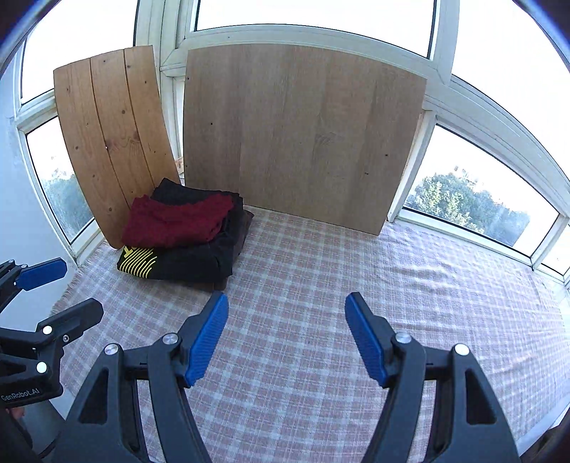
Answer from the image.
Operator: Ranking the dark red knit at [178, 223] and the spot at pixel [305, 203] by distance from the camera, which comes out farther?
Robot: The spot at pixel [305, 203].
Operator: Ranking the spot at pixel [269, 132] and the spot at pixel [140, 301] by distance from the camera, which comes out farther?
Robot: The spot at pixel [269, 132].
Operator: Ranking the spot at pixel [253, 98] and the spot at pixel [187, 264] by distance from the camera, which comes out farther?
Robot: The spot at pixel [253, 98].
